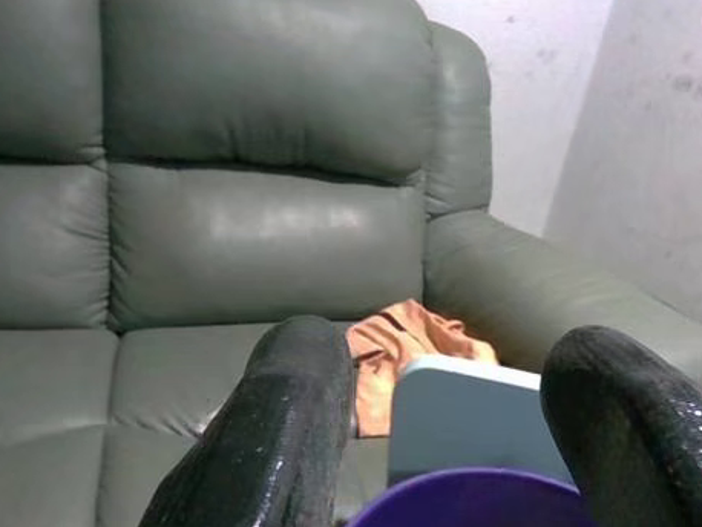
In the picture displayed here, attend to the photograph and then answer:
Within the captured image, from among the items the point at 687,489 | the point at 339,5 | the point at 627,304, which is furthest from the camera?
the point at 339,5

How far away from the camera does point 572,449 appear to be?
90 millimetres

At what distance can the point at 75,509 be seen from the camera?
606mm

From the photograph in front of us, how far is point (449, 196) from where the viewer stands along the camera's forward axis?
1168 mm

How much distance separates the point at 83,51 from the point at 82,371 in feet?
1.490

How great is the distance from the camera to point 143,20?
943 mm

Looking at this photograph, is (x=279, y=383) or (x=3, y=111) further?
(x=3, y=111)

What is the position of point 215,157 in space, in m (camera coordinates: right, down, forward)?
(-0.208, -0.165, 1.006)

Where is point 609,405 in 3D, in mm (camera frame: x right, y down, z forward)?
(33, 18, 76)

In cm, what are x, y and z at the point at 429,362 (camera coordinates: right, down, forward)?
(7.1, 8.8, 54.6)

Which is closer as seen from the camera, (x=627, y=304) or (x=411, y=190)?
(x=627, y=304)

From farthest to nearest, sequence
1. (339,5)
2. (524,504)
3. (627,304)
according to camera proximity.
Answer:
(339,5) → (627,304) → (524,504)

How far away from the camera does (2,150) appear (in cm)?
93.0

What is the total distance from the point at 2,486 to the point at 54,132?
0.517 meters

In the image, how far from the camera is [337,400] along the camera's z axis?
0.083 meters

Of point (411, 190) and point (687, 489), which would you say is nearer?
point (687, 489)

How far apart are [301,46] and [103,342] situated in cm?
53.1

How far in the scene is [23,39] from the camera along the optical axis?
2.975ft

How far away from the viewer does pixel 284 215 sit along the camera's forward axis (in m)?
1.016

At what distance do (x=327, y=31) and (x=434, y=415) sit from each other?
696mm

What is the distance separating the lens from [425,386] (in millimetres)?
539

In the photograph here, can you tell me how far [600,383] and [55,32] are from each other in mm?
1006

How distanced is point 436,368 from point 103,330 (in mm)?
601
